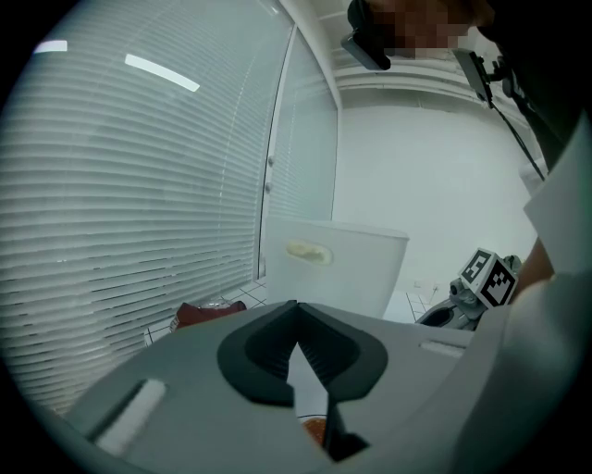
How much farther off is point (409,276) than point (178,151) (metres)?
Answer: roughly 1.12 metres
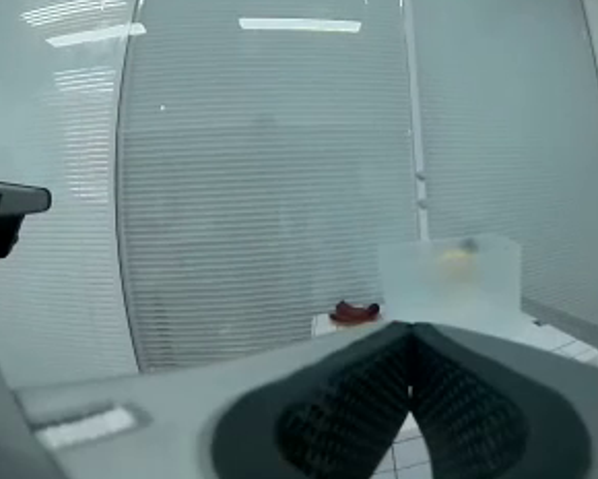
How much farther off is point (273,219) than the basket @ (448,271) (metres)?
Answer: roughly 0.45 metres
